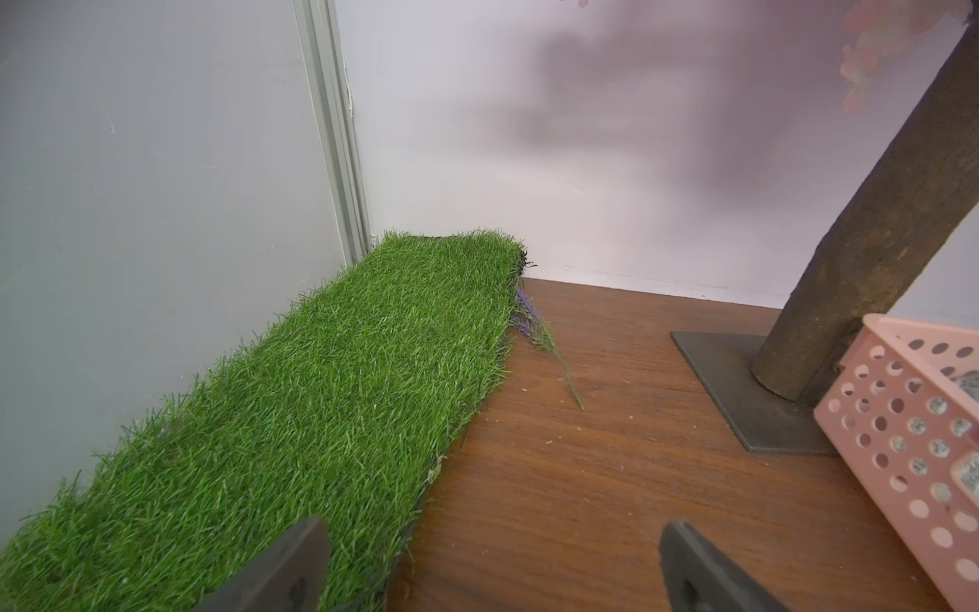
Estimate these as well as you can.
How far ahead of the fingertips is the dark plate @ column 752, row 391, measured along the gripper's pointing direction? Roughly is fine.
roughly 7 inches
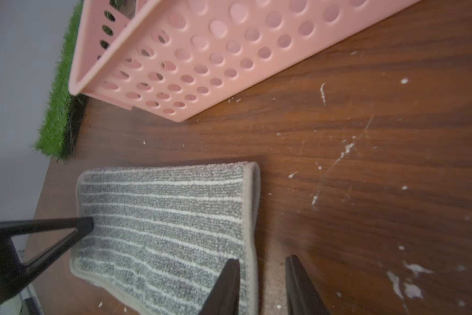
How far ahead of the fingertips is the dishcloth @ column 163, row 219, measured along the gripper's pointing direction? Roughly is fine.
roughly 3 inches
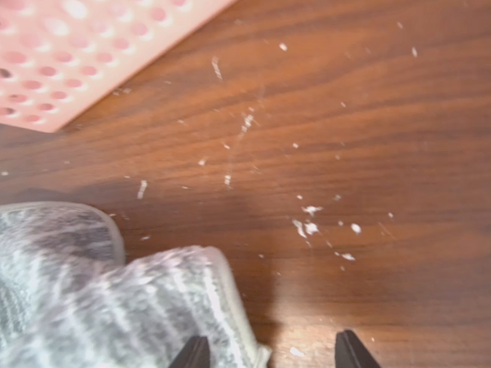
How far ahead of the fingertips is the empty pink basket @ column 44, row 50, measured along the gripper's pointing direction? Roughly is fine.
roughly 4 inches
